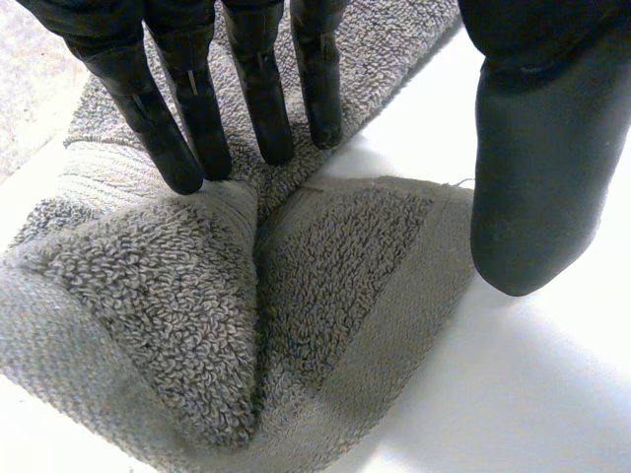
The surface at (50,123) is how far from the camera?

23.4 inches

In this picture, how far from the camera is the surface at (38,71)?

22.3 inches

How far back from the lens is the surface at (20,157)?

22.9 inches

